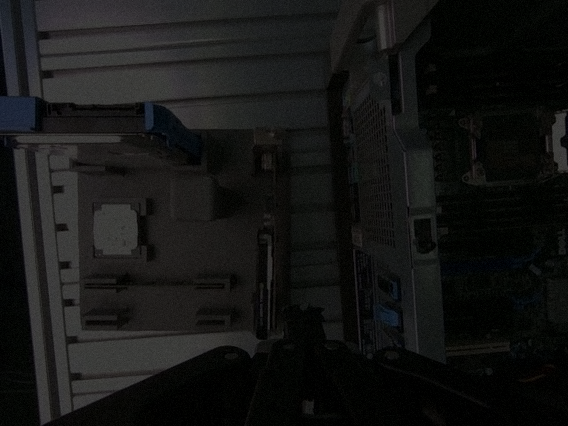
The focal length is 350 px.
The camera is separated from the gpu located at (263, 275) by 287 mm.
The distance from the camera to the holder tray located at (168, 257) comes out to 360 mm.
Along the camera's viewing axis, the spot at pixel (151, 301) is 360 mm out.
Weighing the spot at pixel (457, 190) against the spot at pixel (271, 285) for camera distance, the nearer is the spot at pixel (271, 285).
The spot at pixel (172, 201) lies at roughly 221 mm from the camera.
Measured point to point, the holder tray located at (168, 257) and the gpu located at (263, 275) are 126 mm apart.
